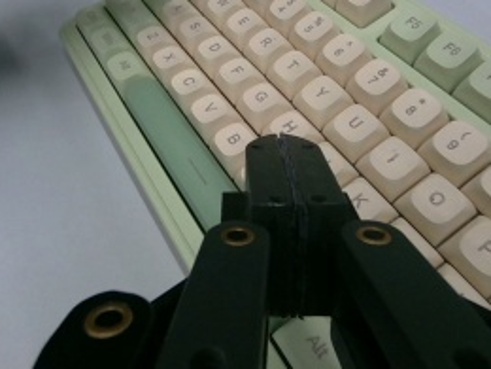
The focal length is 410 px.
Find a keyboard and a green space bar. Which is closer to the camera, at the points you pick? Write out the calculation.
Keyboard: at (272, 42), depth ≈ 17.8 cm
Green space bar: at (201, 178), depth ≈ 15.0 cm
Comparison: 15.0 < 17.8
Closer to the camera: green space bar
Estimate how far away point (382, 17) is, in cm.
17.8
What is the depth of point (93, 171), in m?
0.195
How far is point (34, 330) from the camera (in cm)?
15.7
